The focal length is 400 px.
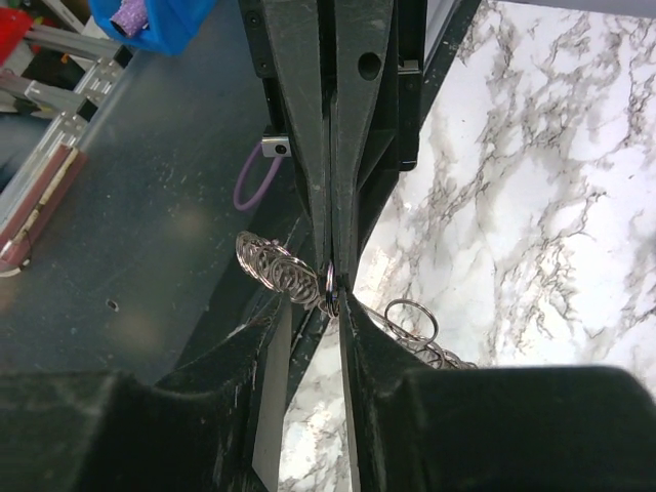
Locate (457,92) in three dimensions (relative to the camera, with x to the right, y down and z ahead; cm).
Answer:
(16.5, -20.2, 52.1)

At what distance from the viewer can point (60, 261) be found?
59.3 cm

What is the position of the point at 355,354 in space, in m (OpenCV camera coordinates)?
(0.006, 0.024, 0.093)

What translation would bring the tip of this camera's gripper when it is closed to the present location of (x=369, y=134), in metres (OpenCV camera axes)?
(0.023, -0.069, 0.028)

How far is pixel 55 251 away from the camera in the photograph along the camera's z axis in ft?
1.98

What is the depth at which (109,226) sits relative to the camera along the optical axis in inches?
23.34

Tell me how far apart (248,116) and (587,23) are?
0.47m

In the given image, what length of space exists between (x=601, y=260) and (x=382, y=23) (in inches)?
15.34

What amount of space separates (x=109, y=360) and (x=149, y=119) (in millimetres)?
377

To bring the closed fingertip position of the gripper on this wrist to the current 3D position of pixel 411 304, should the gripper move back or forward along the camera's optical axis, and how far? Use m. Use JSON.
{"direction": "forward", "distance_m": 0.296}

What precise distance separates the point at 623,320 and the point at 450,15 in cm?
45.8

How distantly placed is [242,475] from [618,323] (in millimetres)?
437

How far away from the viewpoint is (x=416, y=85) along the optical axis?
0.17 m

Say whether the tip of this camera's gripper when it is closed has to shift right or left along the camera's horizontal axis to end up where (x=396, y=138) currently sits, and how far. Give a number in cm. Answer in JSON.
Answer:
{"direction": "right", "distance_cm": 3.6}

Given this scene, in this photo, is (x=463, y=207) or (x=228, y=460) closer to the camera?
(x=228, y=460)

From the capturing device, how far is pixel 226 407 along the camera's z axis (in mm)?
59

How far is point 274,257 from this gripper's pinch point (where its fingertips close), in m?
0.04

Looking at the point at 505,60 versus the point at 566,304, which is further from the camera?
the point at 505,60

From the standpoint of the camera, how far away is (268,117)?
582 millimetres

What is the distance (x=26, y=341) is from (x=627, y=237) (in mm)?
765

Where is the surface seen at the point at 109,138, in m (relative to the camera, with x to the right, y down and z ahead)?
(-0.365, -0.180, 0.657)

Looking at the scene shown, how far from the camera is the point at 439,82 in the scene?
53.5cm

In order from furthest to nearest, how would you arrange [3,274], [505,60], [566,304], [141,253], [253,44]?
[3,274], [141,253], [505,60], [566,304], [253,44]

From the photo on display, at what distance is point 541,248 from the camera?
1.412ft

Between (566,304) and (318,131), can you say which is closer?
(318,131)

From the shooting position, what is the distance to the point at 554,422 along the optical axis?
31 millimetres

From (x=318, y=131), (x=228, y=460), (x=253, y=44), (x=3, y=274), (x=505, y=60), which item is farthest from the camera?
(x=3, y=274)
